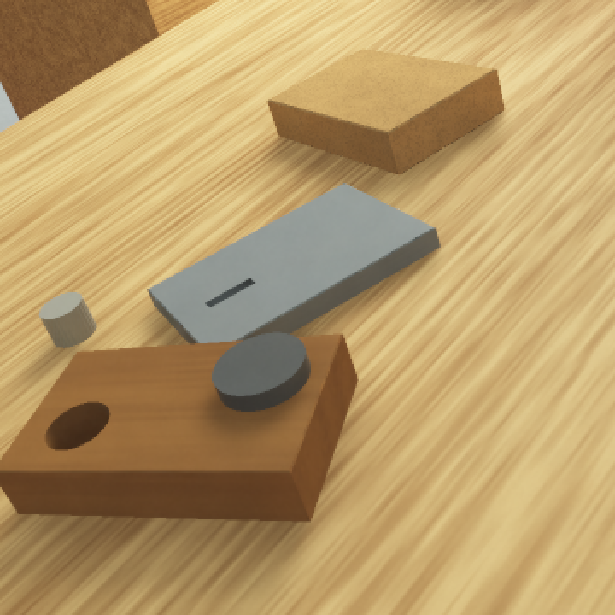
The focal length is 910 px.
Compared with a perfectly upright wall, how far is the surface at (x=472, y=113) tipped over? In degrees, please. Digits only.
0

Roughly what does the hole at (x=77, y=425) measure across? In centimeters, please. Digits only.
2.2

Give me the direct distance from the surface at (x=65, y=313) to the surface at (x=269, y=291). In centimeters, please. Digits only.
8.4

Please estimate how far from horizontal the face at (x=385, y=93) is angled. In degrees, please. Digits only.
0

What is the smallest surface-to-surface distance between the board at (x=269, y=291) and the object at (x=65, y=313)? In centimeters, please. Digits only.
2.5

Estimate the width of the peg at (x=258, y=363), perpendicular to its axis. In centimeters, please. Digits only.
2.9

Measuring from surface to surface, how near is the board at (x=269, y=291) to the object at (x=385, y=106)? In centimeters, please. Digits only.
2.4

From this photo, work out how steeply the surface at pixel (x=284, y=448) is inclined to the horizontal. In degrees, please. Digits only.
0

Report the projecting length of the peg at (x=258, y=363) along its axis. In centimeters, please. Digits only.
0.6

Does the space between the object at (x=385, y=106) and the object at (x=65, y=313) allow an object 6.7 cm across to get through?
yep

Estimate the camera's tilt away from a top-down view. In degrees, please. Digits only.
58

